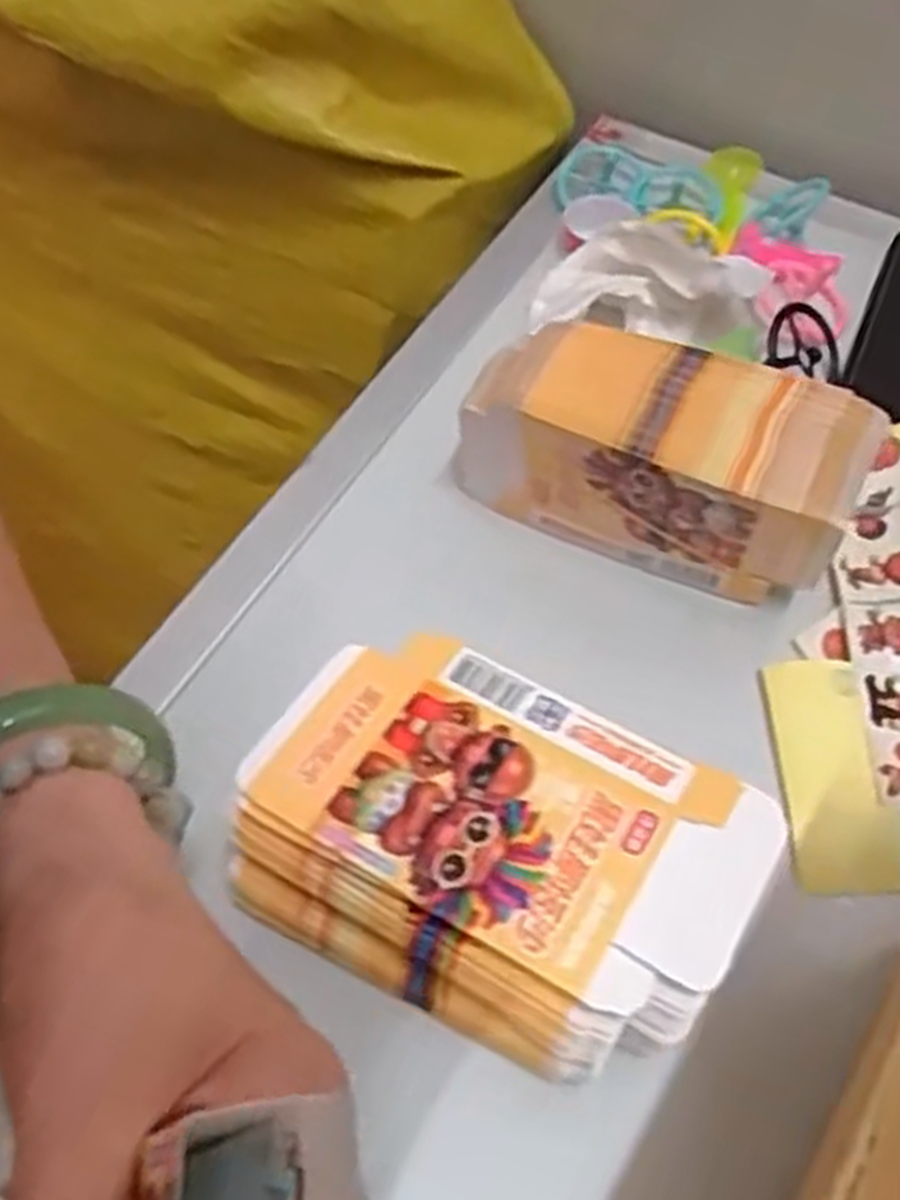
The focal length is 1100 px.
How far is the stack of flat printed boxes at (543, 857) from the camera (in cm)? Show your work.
Opposite edges: (260, 737), (728, 970)
Real span ≈ 16.6 cm
Span in the image = √((728 − 260)² + (970 − 737)²) = 523 px
Depth = focal length × real span ÷ span in the image = 1100 × 16.6 ÷ 523 = 34.9 cm
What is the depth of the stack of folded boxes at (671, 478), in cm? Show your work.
Opposite edges: (473, 384), (850, 516)
Real span ≈ 15.5 cm
Span in the image = √((850 − 473)² + (516 − 384)²) = 399 px
Depth = focal length × real span ÷ span in the image = 1100 × 15.5 ÷ 399 = 42.7 cm
